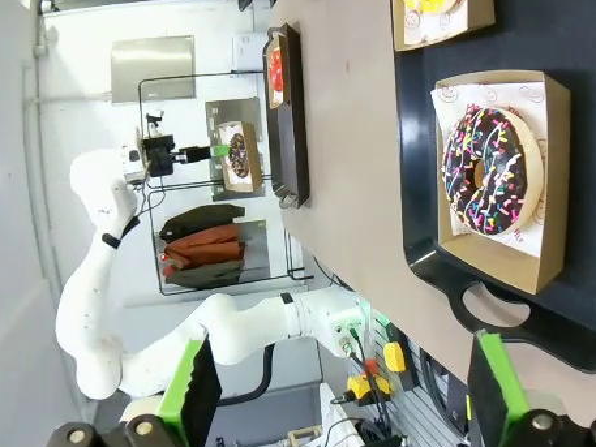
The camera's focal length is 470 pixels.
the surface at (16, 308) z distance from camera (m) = 3.00
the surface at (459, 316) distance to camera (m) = 0.38
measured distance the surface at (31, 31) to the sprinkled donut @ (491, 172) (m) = 4.38
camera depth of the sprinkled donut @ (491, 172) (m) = 0.31
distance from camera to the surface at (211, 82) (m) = 4.20
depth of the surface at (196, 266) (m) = 4.17
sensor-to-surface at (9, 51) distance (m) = 3.06
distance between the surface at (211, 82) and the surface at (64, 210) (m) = 1.80
